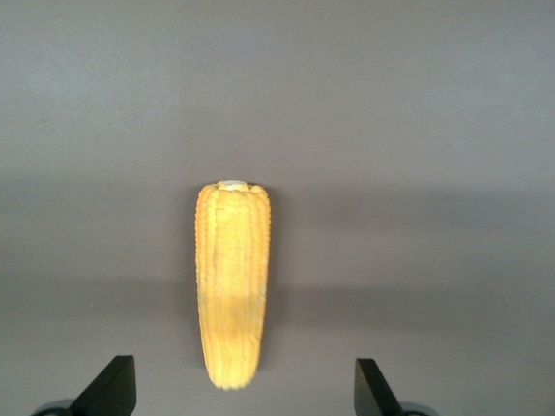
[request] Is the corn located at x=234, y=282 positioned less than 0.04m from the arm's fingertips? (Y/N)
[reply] N.
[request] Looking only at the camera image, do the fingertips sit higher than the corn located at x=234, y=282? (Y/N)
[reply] N.
